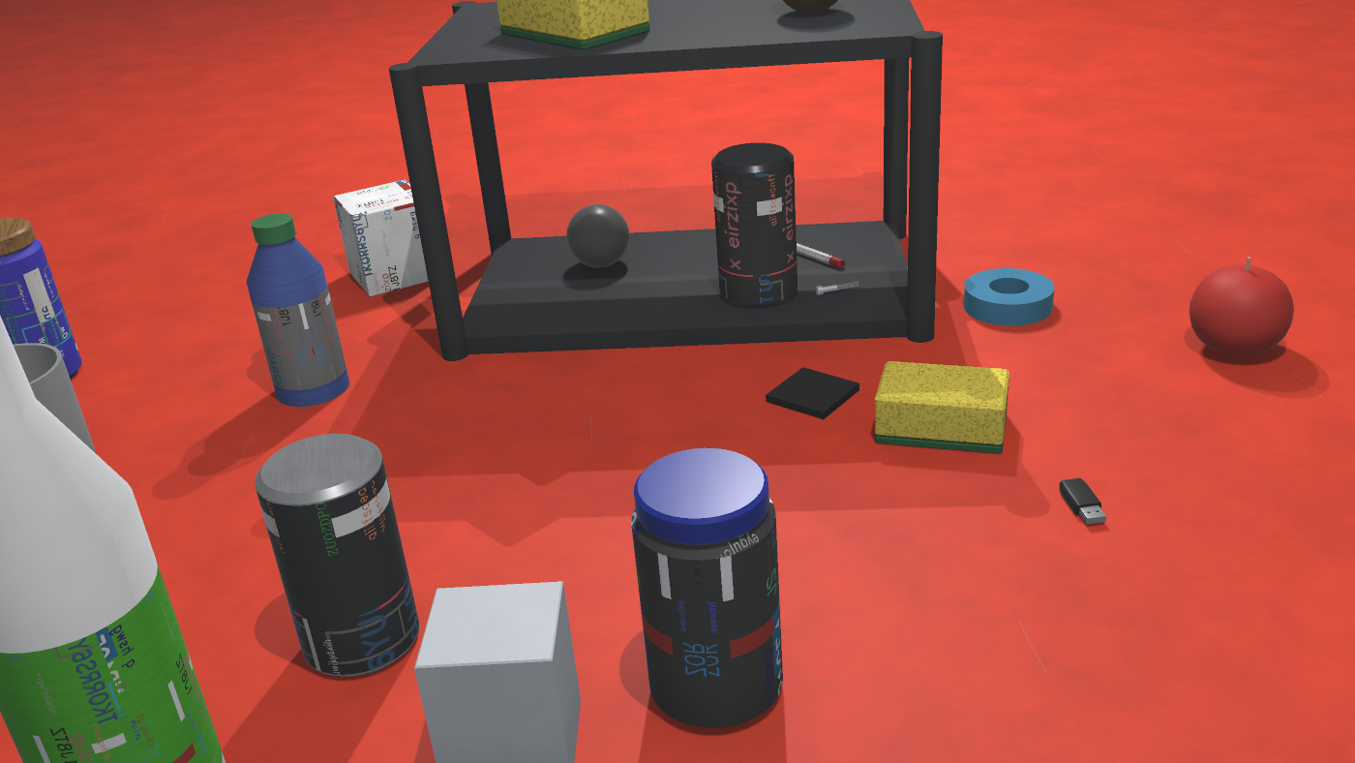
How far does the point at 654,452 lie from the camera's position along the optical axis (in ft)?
2.837

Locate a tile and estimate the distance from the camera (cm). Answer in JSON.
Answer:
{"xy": [812, 392], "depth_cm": 91.0}

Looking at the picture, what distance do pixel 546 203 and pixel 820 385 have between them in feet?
1.679

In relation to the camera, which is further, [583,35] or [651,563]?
[583,35]

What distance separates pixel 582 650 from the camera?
27.09 inches

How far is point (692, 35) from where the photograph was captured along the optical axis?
92.5 centimetres

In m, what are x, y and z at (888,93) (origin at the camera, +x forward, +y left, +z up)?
(1.103, -0.188, 0.257)

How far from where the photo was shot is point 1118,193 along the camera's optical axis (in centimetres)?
122.7

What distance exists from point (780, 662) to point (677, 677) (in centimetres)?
5.8

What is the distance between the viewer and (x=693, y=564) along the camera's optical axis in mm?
572

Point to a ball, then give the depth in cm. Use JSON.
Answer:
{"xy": [597, 235], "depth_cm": 108.4}

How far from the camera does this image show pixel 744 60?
2.921ft

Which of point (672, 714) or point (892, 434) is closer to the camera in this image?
point (672, 714)

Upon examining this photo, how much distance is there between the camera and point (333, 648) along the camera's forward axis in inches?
26.32

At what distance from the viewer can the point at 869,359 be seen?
0.961 meters

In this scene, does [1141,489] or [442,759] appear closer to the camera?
[442,759]

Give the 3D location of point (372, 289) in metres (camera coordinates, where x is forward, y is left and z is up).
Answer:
(1.137, 0.281, 0.085)

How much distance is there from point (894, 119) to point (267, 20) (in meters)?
1.586

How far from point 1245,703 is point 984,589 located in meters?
0.147
